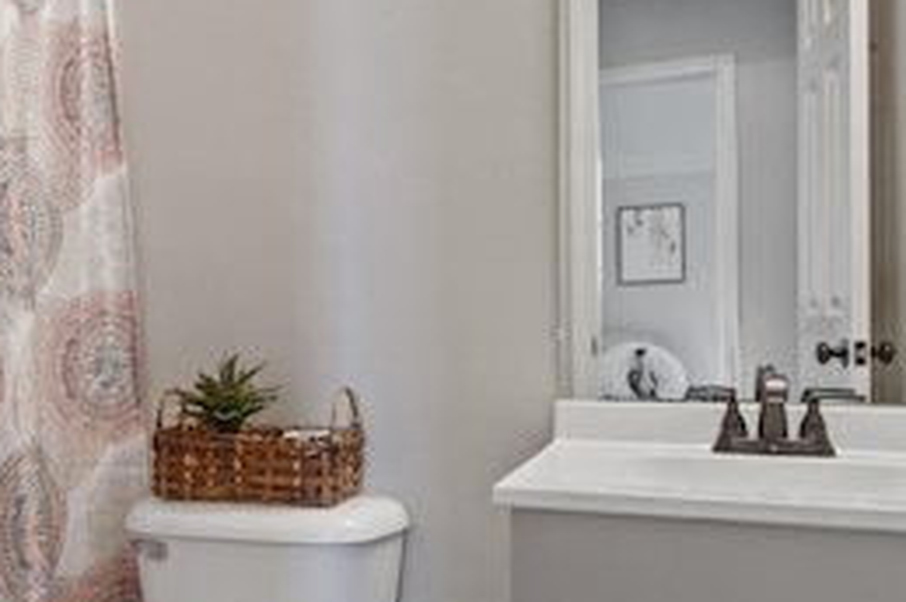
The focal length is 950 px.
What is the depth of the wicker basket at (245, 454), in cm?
164.5
